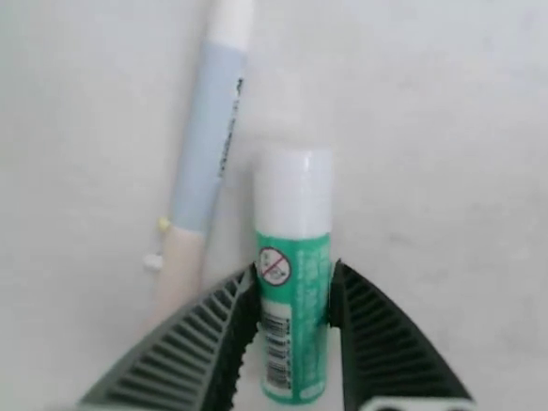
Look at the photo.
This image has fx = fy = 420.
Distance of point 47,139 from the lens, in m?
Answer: Approx. 0.136 meters.
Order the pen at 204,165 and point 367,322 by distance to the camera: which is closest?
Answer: Point 367,322.
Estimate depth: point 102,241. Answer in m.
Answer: Approx. 0.143 meters.
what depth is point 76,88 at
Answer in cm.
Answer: Approx. 13.1 centimeters.
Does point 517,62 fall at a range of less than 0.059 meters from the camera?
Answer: No.
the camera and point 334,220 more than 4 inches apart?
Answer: Yes.
